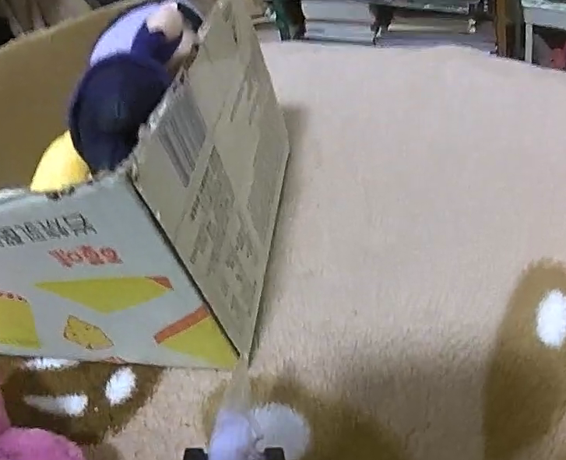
The straight-line distance between point (235, 294) and the beige rug at (430, 212) is 108 mm.
In camera coordinates, the beige rug at (430, 212) has a depth of 228 mm.
The image puts the yellow soft toy at (59, 170) at a depth of 172 mm.
The camera sees point (127, 293) at a depth of 152 mm.
In the comparison between point (509, 39) and point (417, 363), the closer to the camera is point (417, 363).
